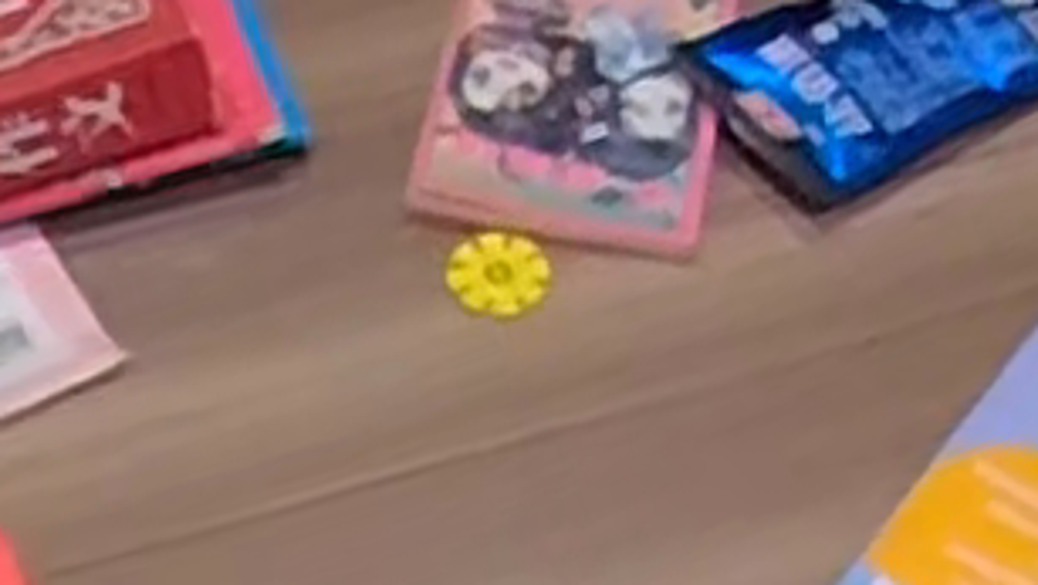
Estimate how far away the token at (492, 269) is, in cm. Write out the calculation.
Edge pixels: (443, 274), (554, 274)
True span ≈ 3.5 cm
Span in the image = 554 − 443 = 111 px
Focal length ≈ 2150 px
Distance = focal length × true span ÷ span in the image = 2150 × 3.5 ÷ 111 = 67.8 cm
